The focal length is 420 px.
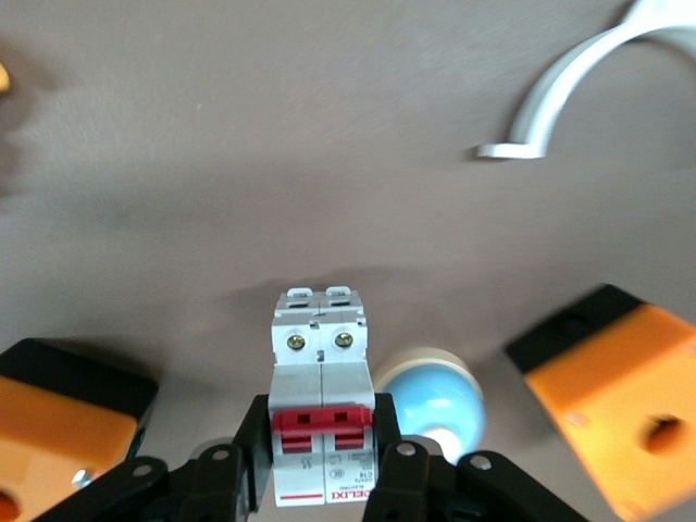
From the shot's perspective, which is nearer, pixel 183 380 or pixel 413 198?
pixel 413 198

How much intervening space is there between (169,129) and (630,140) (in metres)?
0.23

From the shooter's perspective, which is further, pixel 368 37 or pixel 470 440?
pixel 470 440

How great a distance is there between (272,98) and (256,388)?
0.16 meters

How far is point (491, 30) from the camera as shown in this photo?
0.19 meters

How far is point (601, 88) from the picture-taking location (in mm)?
201

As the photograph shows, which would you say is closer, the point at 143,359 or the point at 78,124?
the point at 78,124

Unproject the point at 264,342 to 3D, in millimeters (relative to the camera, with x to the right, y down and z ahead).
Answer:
(-47, 44, 231)

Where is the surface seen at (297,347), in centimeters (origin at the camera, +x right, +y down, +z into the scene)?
(-2.0, 3.1, 15.6)

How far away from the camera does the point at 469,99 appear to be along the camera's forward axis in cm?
19.9

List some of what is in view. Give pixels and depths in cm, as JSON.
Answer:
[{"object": "circuit breaker", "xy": [319, 404], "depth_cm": 14.0}]

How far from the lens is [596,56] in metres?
0.18

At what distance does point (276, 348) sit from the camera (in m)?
0.15

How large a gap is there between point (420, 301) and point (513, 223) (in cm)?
6.4

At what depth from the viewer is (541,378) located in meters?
0.21

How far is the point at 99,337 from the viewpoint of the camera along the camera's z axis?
0.22 m

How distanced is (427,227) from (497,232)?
37 mm

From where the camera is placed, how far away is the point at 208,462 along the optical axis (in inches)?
4.42
